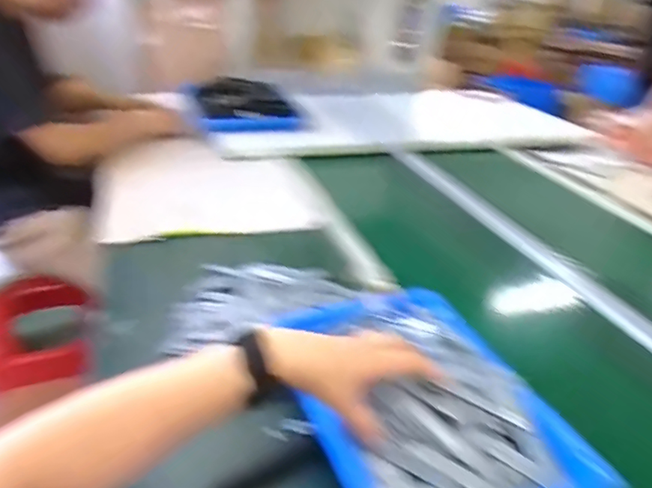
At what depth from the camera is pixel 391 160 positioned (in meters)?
1.592

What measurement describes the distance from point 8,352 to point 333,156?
3.441 feet

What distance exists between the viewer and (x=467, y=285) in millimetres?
2135

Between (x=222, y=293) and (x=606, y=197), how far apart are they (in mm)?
1283

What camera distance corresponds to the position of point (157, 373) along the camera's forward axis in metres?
0.382

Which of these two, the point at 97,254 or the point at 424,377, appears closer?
the point at 424,377

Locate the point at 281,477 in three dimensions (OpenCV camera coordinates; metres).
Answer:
(-0.044, 0.229, 0.522)

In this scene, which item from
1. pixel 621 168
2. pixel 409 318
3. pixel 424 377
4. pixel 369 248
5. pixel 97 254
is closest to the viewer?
pixel 424 377

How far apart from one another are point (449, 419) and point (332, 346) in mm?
141

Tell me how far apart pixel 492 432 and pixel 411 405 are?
0.078 metres

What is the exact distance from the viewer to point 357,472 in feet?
1.504

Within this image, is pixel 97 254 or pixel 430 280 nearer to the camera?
pixel 97 254

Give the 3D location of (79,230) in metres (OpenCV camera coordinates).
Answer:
(-0.623, -0.035, 1.347)

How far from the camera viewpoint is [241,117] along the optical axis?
1.343 meters

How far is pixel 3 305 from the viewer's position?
1373 mm

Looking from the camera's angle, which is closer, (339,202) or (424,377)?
(424,377)

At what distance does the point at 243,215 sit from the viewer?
1.543 m

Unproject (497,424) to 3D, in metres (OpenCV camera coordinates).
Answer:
(0.157, 0.166, 0.489)

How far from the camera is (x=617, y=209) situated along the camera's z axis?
1579 millimetres

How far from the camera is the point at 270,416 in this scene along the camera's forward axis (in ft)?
1.928

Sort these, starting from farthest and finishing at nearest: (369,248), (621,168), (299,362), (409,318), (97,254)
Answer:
(369,248)
(621,168)
(97,254)
(409,318)
(299,362)

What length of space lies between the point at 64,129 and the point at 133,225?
30.5 centimetres

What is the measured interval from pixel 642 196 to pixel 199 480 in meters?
1.489
